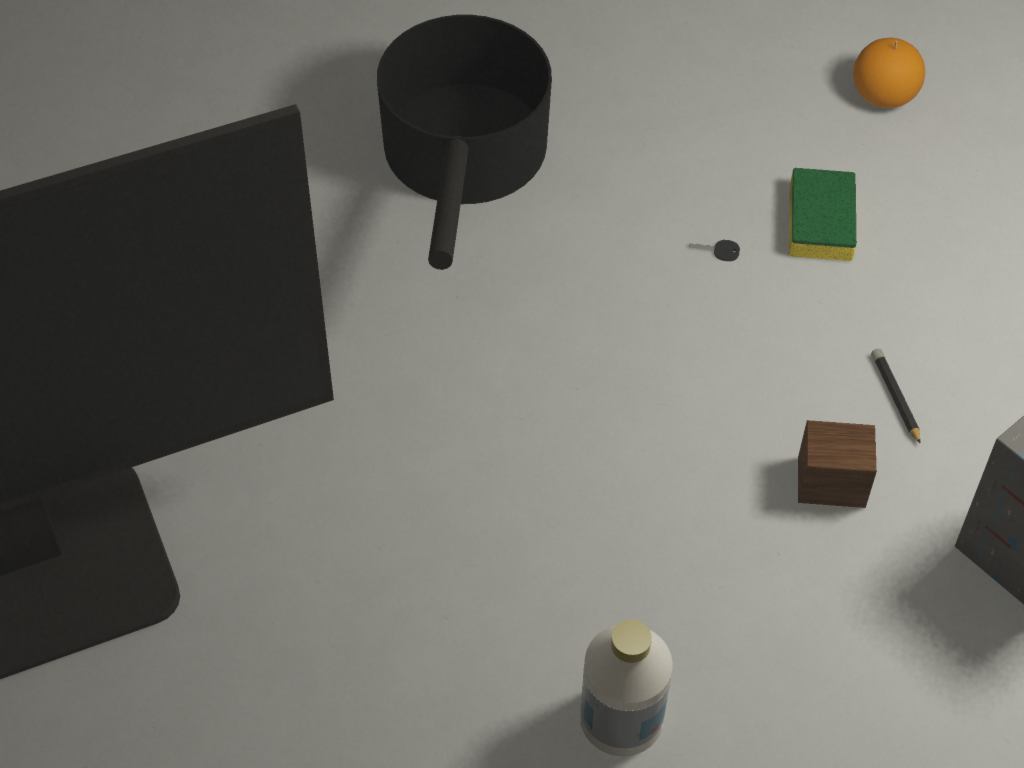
Which one is farther, camera-wise: the block @ 836,464 or the point at 129,313? Reply in plain English.
the block @ 836,464
How far back from the lens is the point at 683,624? Reply in plain English.
Approximately 1.57 m.
At what distance from the camera does the point at 26,628 appear? Reply in plain English.
Close to 1.55 m.
How far off is the sponge @ 822,214 from whoever took this picture? Reply in plain English.
Looks like 1.80 m.
